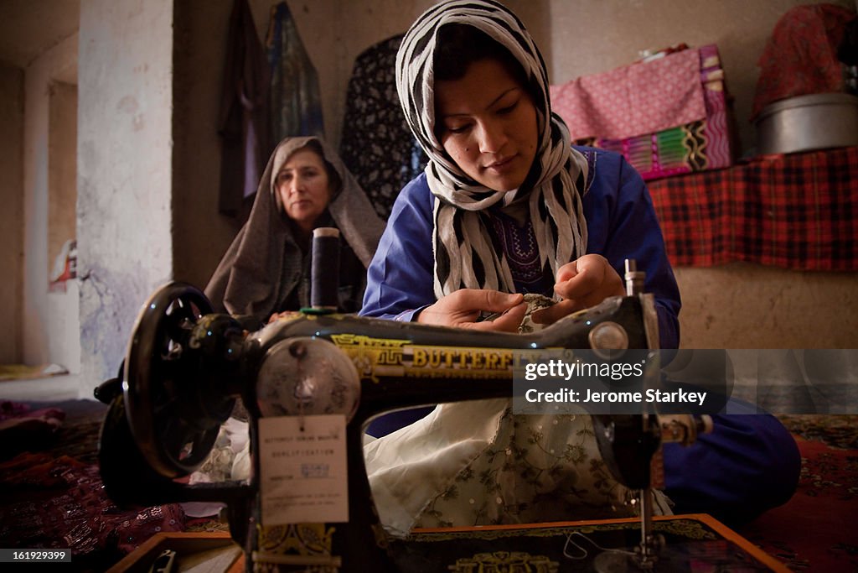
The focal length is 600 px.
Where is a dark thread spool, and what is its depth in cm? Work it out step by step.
Pixel: (325, 269)
Edges: (323, 309), (326, 226)
Apparent span = √((326 - 323)² + (309 - 226)²) = 83 px
Real span ≈ 7.3 cm
Distance from the camera = focal length · real span / apparent span = 600 · 7.3 / 83 = 52.8 cm
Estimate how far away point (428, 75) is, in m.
0.729
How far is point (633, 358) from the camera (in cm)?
52.1
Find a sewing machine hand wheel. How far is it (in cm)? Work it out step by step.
Pixel: (172, 384)
Edges: (167, 284), (177, 476)
Apparent span = √((177 - 167)² + (476 - 284)²) = 192 px
Real span ≈ 15.9 cm
Distance from the camera = focal length · real span / apparent span = 600 · 15.9 / 192 = 49.7 cm
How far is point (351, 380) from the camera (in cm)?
51.1
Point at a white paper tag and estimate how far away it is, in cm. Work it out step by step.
Pixel: (302, 470)
Edges: (301, 417), (306, 523)
Apparent span = √((306 - 301)² + (523 - 417)²) = 106 px
Real span ≈ 8.7 cm
Distance from the camera = focal length · real span / apparent span = 600 · 8.7 / 106 = 49.2 cm
